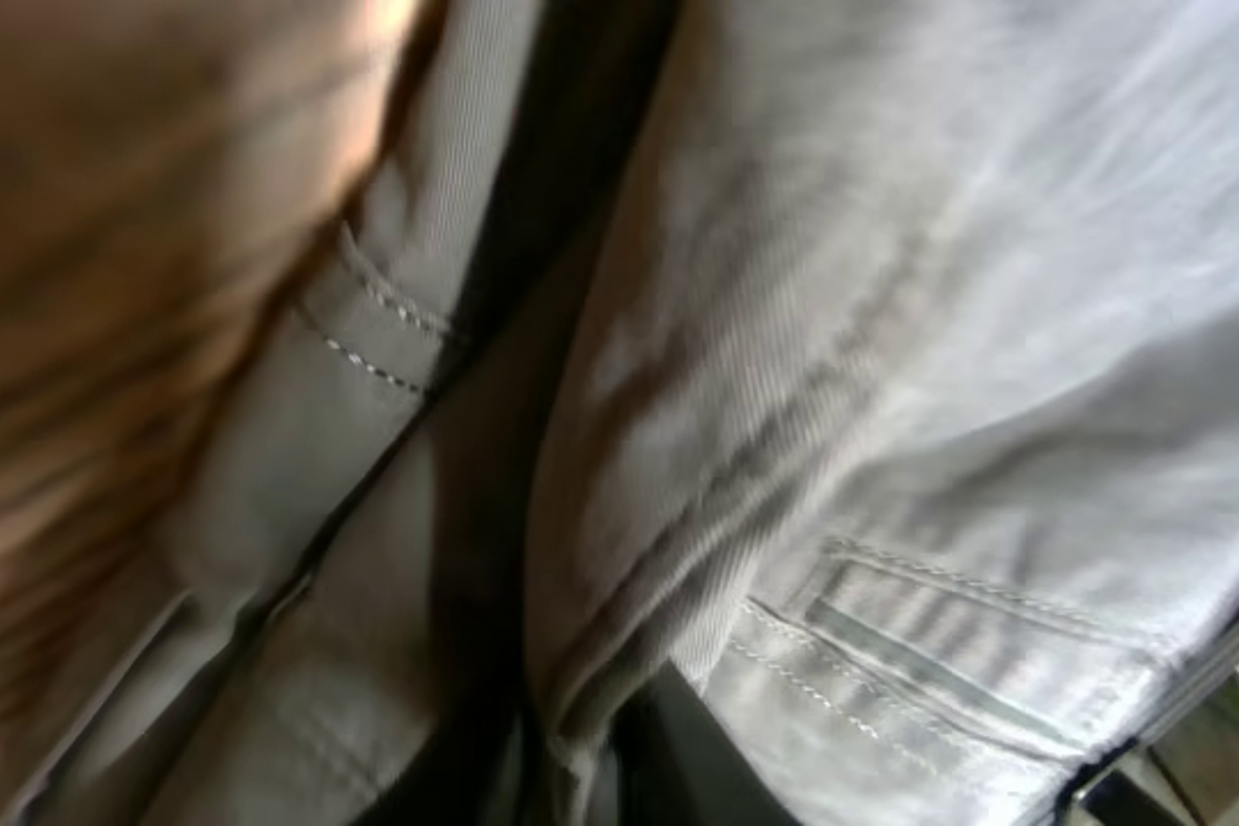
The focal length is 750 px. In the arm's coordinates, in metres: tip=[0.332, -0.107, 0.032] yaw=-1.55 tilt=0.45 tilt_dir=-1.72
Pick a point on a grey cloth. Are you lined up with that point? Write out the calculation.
Grey cloth: at (909, 482)
Going straight down, the gripper lands at: (513, 563)
Offset right in the picture: about 0.082 m
Offset up in the picture: about -0.009 m (measured parallel to the ground, though from here the point appears above the landing spot)
Picture right, in the arm's axes = (cos(yaw), sin(yaw)) = (cos(-1.55), sin(-1.55)) = (0.021, -1.000)
Picture up, in the arm's axes = (-sin(yaw), cos(yaw)) = (1.000, 0.021)
Move = offset right * picture right + offset up * picture up = 0.082 * (0.021, -1.000) + (-0.009) * (1.000, 0.021) = (-0.007, -0.082) m
Goal = tip + move = (0.332, -0.107) + (-0.007, -0.082) = (0.325, -0.189) m
Distance to move = sqrt((-0.007)^2 + (-0.082)^2) = 0.082 m
Lined up (within 0.02 m)? 0.082 >= 0.02, so no
